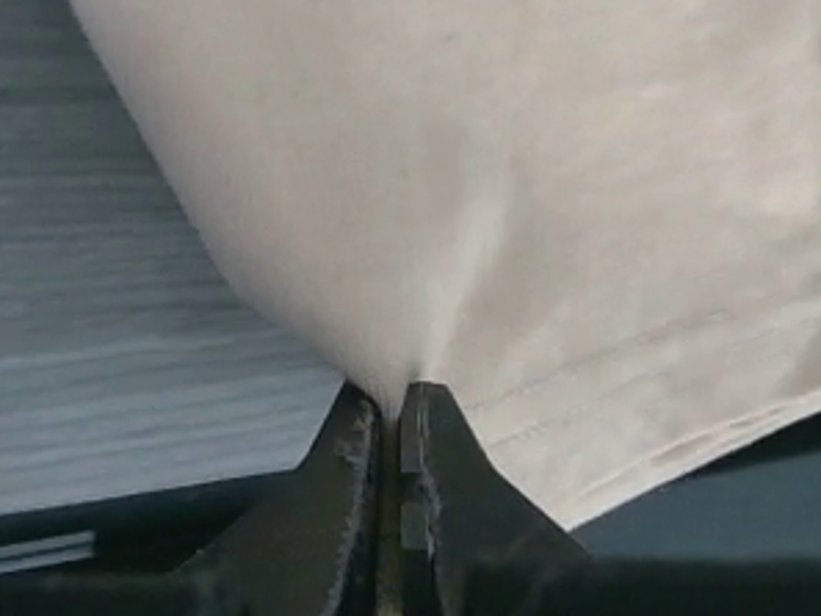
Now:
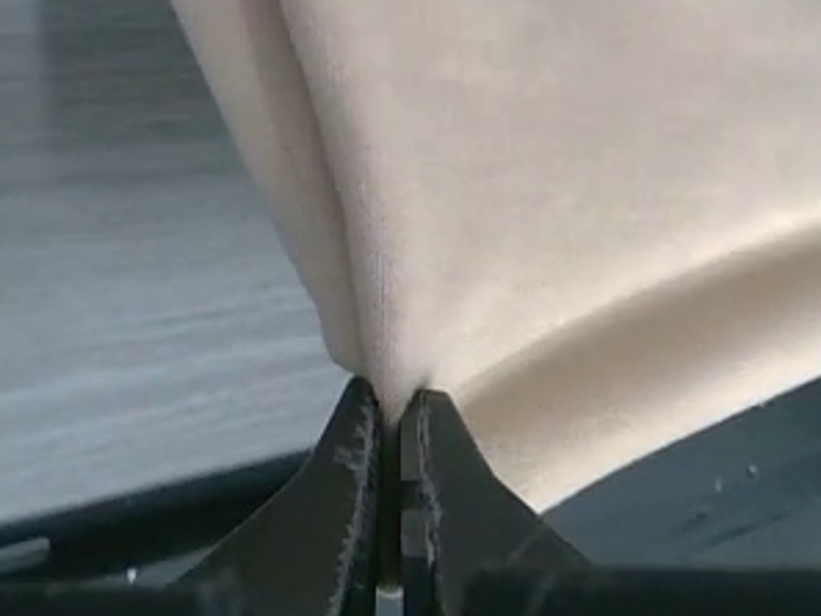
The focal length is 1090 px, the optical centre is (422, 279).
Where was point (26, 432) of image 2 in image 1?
[48, 388]
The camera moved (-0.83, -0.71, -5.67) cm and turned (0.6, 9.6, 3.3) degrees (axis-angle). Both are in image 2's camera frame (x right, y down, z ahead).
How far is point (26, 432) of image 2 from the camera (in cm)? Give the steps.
In image 1: (48, 388)
Lens distortion: small
Without the rotation = (48, 388) rotated by (-0.6, -9.6, -3.3) degrees = (-163, 437)
Parallax in x = -163 - 26 = -189 px
Pixels from centre = -163 - 422 = -585 px
Depth = (focal length × move right - pixels from centre × move ahead) / parallax = (1090 × (-0.83) - (-585) × (-5.67)) / (-189) = (-904.7 - 3316.95) / (-189) = -4221.65 / (-189) = 22.3 cm
